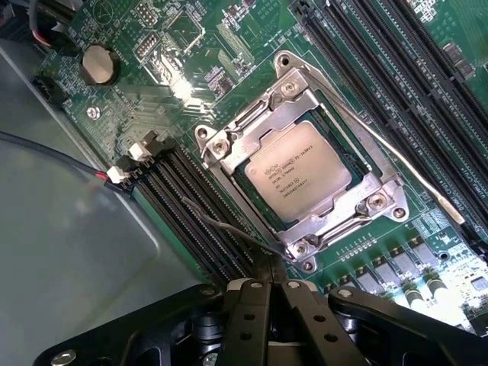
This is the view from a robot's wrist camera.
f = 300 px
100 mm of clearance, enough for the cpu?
Yes
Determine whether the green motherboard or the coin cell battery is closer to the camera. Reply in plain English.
The nearer one is the green motherboard.
